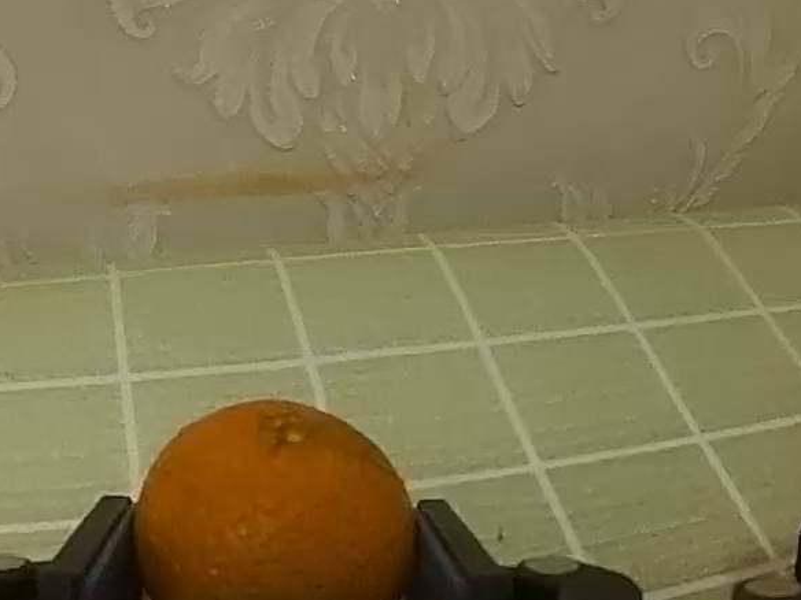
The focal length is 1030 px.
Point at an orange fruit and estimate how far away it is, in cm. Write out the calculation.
Position in the image: (276, 545)
Opposite edges: (135, 543), (410, 522)
Span in pixels = √((410 − 135)² + (543 − 522)²) = 276 px
Actual span ≈ 3.5 cm
Distance from the camera = focal length × actual span ÷ span in pixels = 1030 × 3.5 ÷ 276 = 13.1 cm
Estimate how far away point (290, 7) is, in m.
0.222
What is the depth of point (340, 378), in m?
0.198
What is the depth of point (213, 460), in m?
0.128
